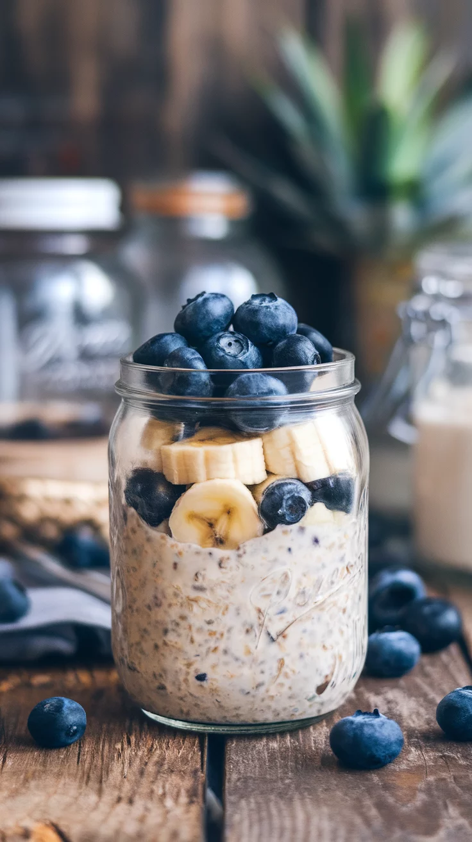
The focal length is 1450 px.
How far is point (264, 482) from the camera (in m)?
0.401
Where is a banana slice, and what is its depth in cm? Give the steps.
Location: (215, 458)
Edge pixels: (162, 459), (263, 456)
Size in the image = sqrt((263 - 162)^2 + (459 - 456)^2) = 101 px
True size ≈ 2.8 cm
Depth = focal length * true size / size in the image = 1450 * 2.8 / 101 = 40.2 cm
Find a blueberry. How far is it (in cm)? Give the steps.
Location: (366, 740)
Edge pixels: (329, 740), (402, 739)
Size in the image = sqrt((402 - 329)^2 + (740 - 739)^2) = 73 px
True size ≈ 2.0 cm
Depth = focal length * true size / size in the image = 1450 * 2.0 / 73 = 39.7 cm
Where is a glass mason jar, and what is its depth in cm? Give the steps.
Location: (237, 548)
Edge pixels: (237, 373), (237, 730)
Size in the image = 730 - 373 = 357 px
True size ≈ 10.1 cm
Depth = focal length * true size / size in the image = 1450 * 10.1 / 357 = 41.0 cm
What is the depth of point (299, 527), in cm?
40.7
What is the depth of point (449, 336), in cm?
56.6
